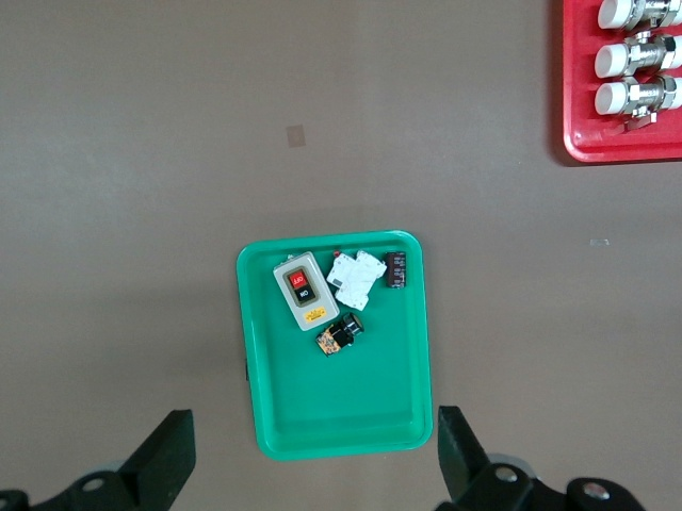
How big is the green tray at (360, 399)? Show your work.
True span ≈ 33.0 cm
Opposite edges: (327, 235), (346, 454)
Span in the image = √((346 − 327)² + (454 − 235)²) = 220 px
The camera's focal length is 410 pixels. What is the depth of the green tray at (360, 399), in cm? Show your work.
Depth = focal length × true span / span in the image = 410 × 33.0 / 220 = 61.5 cm
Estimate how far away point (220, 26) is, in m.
0.568
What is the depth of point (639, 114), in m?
0.562
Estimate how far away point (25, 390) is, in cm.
63.1
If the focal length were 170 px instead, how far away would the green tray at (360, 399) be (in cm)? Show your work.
Depth = focal length × true span / span in the image = 170 × 33.0 / 220 = 25.5 cm
